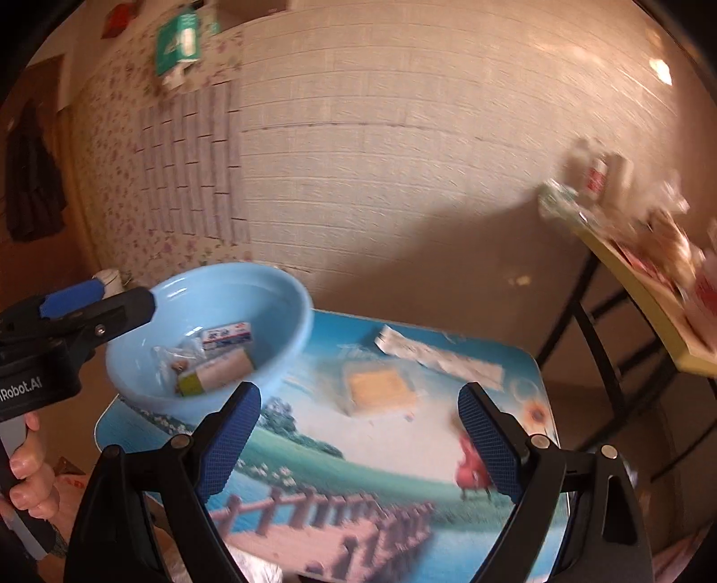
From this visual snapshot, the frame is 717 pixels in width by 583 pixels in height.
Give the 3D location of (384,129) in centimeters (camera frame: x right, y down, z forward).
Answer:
(6.4, -45.2, 59.0)

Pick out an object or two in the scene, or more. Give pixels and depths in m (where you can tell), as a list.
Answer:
- clear wrapper (378, 388)
- long white packet (436, 356): 0.350 m
- light blue basin (287, 314): 0.334 m

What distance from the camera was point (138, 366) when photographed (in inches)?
9.67

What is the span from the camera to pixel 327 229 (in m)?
0.804

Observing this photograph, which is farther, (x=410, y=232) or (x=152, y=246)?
(x=152, y=246)

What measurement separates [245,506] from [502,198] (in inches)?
31.22

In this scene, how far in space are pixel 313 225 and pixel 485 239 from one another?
508 mm

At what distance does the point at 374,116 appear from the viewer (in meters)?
0.574

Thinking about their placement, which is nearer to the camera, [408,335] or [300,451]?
[300,451]

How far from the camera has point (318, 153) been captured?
67.0 cm

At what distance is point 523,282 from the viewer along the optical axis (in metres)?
0.722

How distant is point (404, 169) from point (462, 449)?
2.110 ft

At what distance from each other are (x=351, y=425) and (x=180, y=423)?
0.667ft

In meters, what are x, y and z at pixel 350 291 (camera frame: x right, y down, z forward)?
(-0.030, -0.054, 0.916)

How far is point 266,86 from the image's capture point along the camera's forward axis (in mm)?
564

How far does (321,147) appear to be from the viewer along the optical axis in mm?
656

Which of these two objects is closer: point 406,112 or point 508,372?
point 508,372

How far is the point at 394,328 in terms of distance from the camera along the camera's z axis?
1.366 ft
